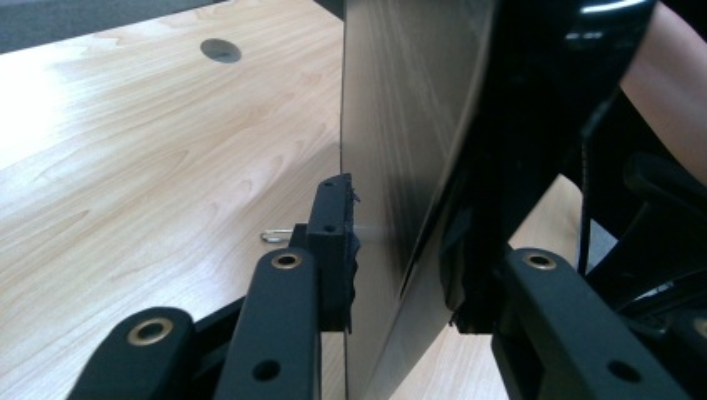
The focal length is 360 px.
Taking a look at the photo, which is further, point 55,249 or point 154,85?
point 154,85

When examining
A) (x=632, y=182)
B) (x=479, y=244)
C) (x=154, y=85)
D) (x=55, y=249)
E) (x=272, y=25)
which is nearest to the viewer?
(x=479, y=244)

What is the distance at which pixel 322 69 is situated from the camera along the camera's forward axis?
1.656 feet

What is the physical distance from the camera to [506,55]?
0.043m

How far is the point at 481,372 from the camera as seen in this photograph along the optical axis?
314 millimetres

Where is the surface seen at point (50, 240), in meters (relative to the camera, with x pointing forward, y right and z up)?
(0.255, -0.215, -0.029)

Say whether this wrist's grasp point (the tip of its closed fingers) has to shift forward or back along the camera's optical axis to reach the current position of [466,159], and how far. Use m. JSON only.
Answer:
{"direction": "back", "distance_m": 0.060}

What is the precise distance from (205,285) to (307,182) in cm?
14.5

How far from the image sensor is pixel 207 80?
1.343 ft

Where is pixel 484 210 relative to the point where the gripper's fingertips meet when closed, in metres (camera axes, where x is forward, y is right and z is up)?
(-0.054, 0.011, 0.000)

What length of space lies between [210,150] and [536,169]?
1.138 feet

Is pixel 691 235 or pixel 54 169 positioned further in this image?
pixel 691 235

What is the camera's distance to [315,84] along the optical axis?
0.478m

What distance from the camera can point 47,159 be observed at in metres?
0.289

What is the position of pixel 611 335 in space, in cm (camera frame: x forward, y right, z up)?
(5.6, 4.0, -2.1)

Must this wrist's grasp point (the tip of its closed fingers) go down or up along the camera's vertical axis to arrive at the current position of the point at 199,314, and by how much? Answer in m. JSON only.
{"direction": "down", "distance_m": 0.081}

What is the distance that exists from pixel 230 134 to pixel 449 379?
1.016 ft

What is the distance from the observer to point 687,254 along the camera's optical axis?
1.353ft

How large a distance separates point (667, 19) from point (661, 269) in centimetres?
28.6

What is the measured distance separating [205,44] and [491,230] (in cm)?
48.2

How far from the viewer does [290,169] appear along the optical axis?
37.6 centimetres

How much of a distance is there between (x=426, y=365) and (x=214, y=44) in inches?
17.18

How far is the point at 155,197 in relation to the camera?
304mm

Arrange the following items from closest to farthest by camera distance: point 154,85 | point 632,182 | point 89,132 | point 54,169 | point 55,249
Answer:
1. point 55,249
2. point 54,169
3. point 89,132
4. point 154,85
5. point 632,182

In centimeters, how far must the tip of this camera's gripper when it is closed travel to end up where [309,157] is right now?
29.3

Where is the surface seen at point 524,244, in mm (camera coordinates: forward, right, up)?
(438, 208, -53)
